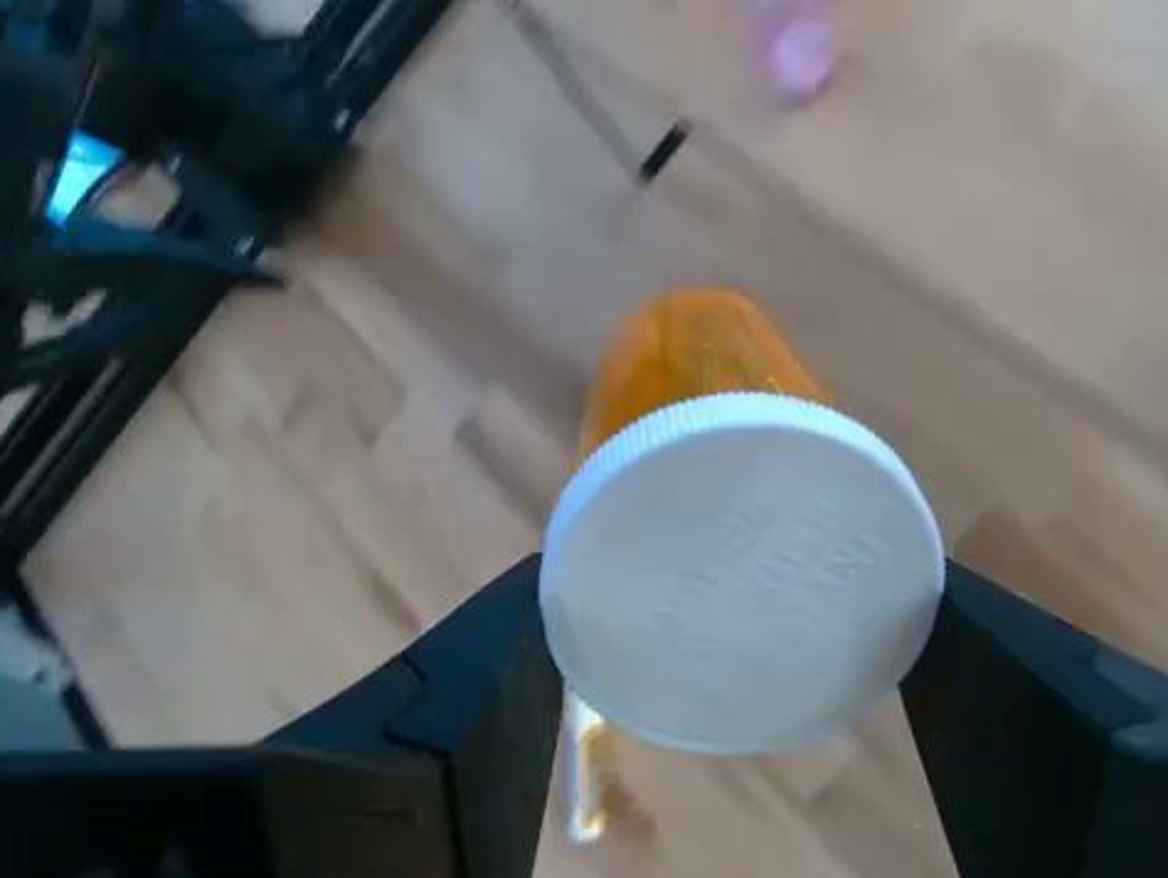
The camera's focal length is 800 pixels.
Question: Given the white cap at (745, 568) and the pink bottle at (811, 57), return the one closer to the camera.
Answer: The white cap is closest.

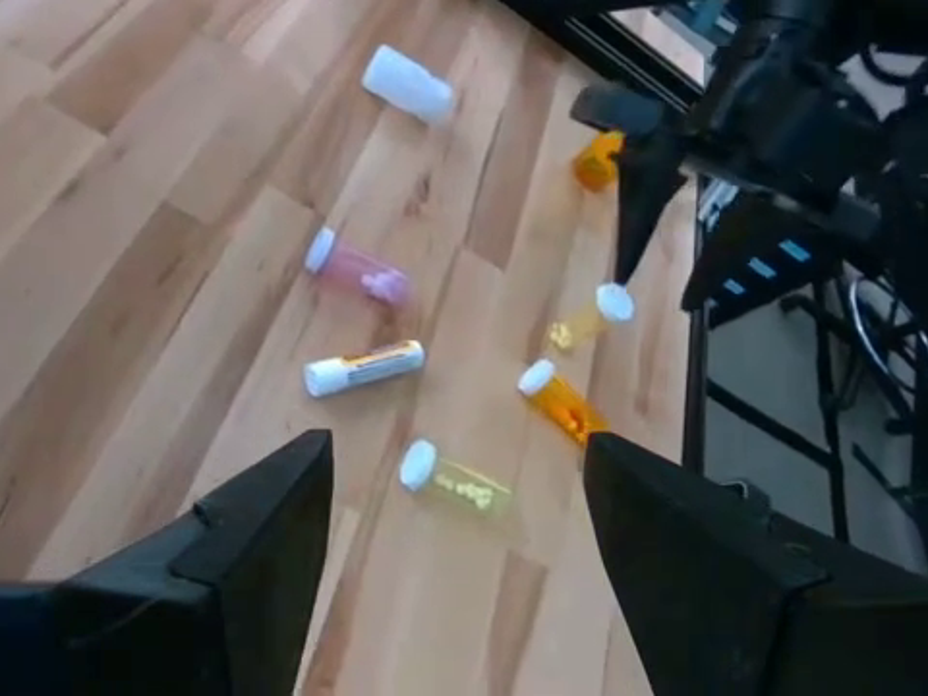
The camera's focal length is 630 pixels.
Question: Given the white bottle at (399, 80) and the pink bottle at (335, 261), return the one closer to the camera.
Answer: The pink bottle is closest.

